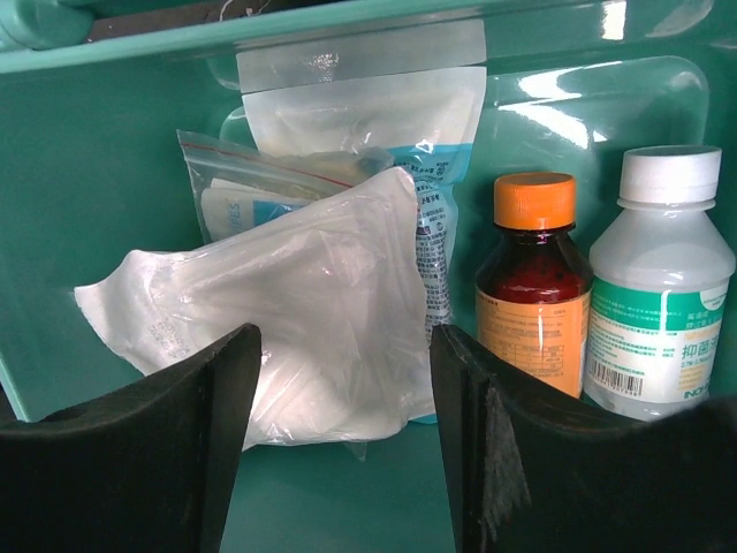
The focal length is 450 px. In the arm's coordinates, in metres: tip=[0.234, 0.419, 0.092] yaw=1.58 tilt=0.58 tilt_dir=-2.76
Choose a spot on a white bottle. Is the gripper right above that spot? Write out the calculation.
White bottle: pixel (661, 262)
Where the gripper would land: (344, 331)
Gap right in the picture ≈ 0.102 m
Gap up in the picture ≈ 0.023 m
Picture right, in the arm's axes = (cos(yaw), sin(yaw)) = (cos(1.58), sin(1.58)) = (-0.009, 1.000)
Picture up, in the arm's axes = (-sin(yaw), cos(yaw)) = (-1.000, -0.009)
Move = gap right · picture right + gap up · picture up = 0.102 · (-0.009, 1.000) + 0.023 · (-1.000, -0.009) = (-0.024, 0.102) m
Goal = tip + move = (0.234, 0.419) + (-0.024, 0.102) = (0.210, 0.521) m
Length of the move = √((-0.024)² + 0.102²) = 0.105 m
Lined up (within 0.02 m)? 0.105 ≥ 0.02, so no
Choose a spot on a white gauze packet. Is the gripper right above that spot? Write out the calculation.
White gauze packet: pixel (326, 277)
Where the gripper would land: (344, 331)
Gap right in the picture ≈ -0.005 m
Gap up in the picture ≈ 0.020 m
Picture right, in the arm's axes = (cos(yaw), sin(yaw)) = (cos(1.58), sin(1.58)) = (-0.009, 1.000)
Picture up, in the arm's axes = (-sin(yaw), cos(yaw)) = (-1.000, -0.009)
Move = gap right · picture right + gap up · picture up = -0.005 · (-0.009, 1.000) + 0.020 · (-1.000, -0.009) = (-0.020, -0.005) m
Goal = tip + move = (0.234, 0.419) + (-0.020, -0.005) = (0.214, 0.414) m
Length of the move = √((-0.020)² + (-0.005)²) = 0.021 m
Lined up (within 0.02 m)? 0.021 ≥ 0.02, so no
